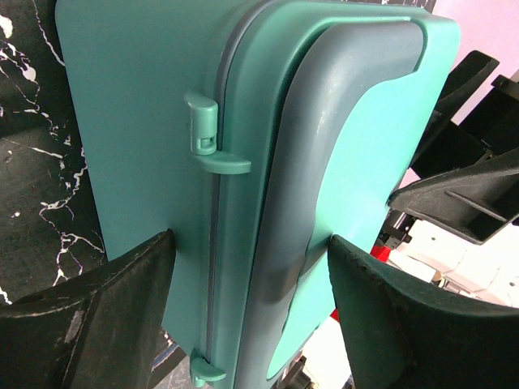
Give me the range from the camera to the small teal clasp at (x=203, y=134). (in inches) Reply in plain English.
From the lens, the small teal clasp at (x=203, y=134) is about 3.7 inches away.

Is the gripper currently to the right of the small teal clasp at (x=203, y=134), so that it must move left?
yes

